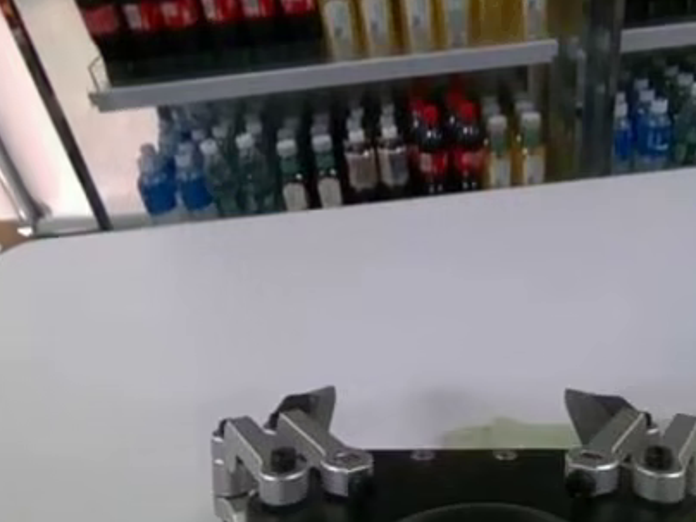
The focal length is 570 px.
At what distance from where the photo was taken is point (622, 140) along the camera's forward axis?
1111mm

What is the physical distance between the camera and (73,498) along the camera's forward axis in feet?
0.89

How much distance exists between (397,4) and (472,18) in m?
0.14

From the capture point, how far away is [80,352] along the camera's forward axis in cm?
35.9

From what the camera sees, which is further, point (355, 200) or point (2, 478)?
point (355, 200)

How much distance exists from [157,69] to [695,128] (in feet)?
3.52

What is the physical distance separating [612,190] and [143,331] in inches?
13.49

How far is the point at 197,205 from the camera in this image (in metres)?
1.24

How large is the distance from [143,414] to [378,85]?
3.622ft

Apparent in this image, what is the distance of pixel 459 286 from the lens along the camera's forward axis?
1.144 ft

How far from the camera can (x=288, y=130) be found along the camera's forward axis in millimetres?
1229

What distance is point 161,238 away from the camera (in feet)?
1.50

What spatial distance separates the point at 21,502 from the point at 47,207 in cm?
193.1

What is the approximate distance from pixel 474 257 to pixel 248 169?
34.99 inches

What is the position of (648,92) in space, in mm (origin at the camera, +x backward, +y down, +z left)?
(-1133, -358, -637)

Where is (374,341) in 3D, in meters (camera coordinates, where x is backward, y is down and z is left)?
(-0.323, 0.046, -0.016)

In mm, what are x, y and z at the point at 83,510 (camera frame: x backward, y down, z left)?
(-266, 111, 116)

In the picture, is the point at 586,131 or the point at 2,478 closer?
the point at 2,478

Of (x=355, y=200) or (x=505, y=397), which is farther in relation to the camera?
(x=355, y=200)

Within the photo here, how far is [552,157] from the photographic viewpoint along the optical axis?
3.759 ft

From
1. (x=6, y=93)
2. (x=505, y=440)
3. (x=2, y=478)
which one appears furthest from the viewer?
(x=6, y=93)

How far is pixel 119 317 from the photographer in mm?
379

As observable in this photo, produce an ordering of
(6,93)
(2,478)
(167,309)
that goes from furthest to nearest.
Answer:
(6,93), (167,309), (2,478)
